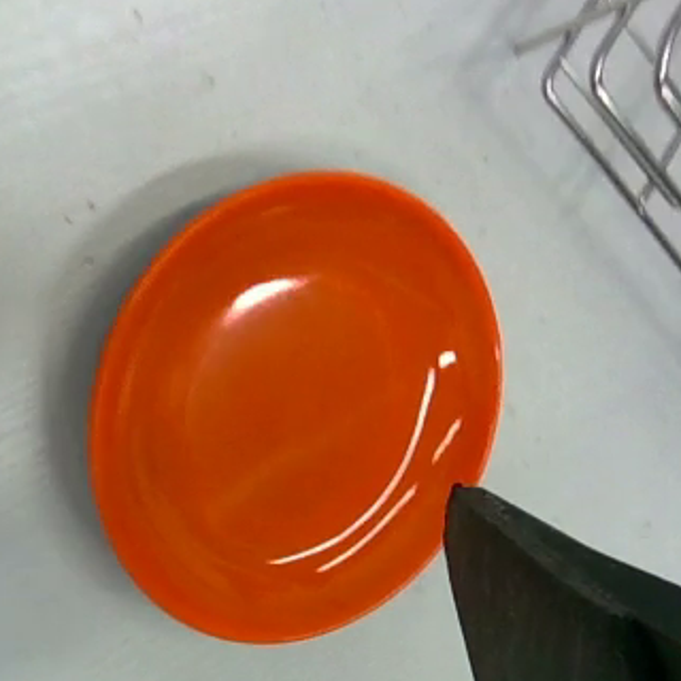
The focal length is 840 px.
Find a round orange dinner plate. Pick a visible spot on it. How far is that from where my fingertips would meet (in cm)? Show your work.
Where the fingertips would meet: at (192, 505), depth ≈ 14.9 cm
Round orange dinner plate: at (294, 435), depth ≈ 27.6 cm
Forward = object depth − fingertip depth = 27.6 − 14.9 = 12.7 cm
Right of the fingertips ≈ 2.9 cm
Down from the fingertips ≈ -0.9 cm
Total distance = √(forward² + right² + down²) = √(12.7² + 2.9² + (-0.9)²) = 13.1 cm
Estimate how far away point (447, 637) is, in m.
0.340
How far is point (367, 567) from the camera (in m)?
0.292
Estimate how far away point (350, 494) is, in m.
0.290
